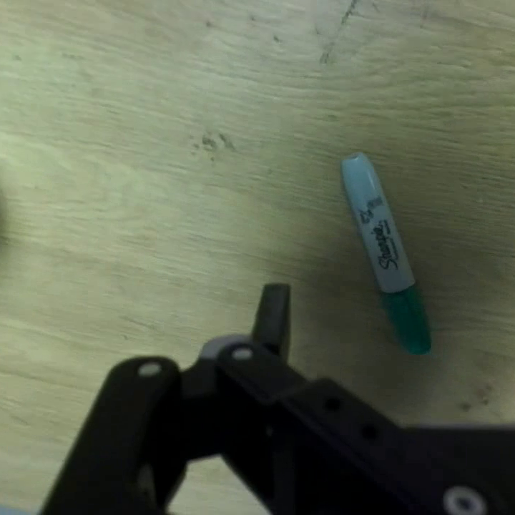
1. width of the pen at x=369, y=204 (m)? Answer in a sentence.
The pen at x=369, y=204 is roughly 0.021 meters across.
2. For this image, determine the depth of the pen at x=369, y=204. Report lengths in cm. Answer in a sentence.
The z-distance from the camera to the pen at x=369, y=204 is 29.3 centimeters.
